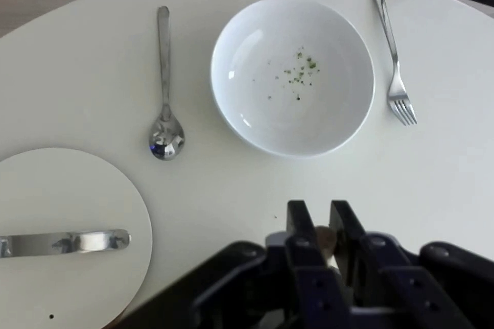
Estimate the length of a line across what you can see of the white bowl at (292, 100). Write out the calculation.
Actual size ~ 17.8 cm
Edges: (211, 78), (373, 78)
Size in the image = 373 - 211 = 162 px
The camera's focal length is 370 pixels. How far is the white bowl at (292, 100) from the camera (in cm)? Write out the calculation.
Distance from the camera = focal length * actual size / size in the image = 370 * 17.8 / 162 = 40.7 cm
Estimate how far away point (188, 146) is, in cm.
43.2
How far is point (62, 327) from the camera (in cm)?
38.5
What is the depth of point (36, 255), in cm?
36.2
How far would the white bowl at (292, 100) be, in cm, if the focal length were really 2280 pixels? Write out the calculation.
Distance from the camera = focal length * actual size / size in the image = 2280 * 17.8 / 162 = 250.5 cm
